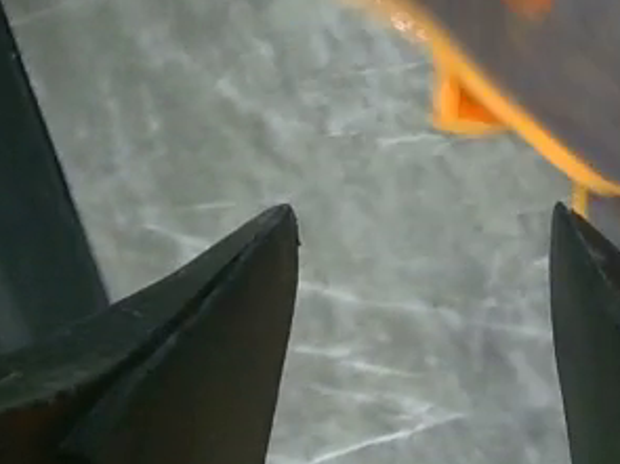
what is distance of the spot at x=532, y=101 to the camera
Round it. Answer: about 28 centimetres
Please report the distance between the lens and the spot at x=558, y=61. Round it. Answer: about 27 centimetres
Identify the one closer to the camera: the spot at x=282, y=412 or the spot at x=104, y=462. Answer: the spot at x=104, y=462
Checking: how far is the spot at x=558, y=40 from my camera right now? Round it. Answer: about 27 centimetres
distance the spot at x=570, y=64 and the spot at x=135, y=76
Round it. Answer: about 19 centimetres
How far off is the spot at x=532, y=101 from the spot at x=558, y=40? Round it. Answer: about 2 centimetres
